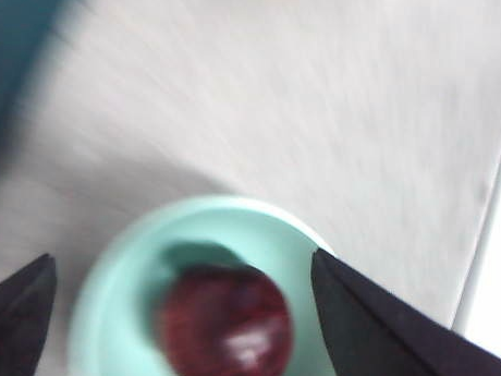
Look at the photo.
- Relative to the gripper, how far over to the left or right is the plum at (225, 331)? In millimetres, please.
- Right by 15 mm
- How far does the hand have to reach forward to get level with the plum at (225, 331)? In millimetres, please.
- Approximately 59 mm
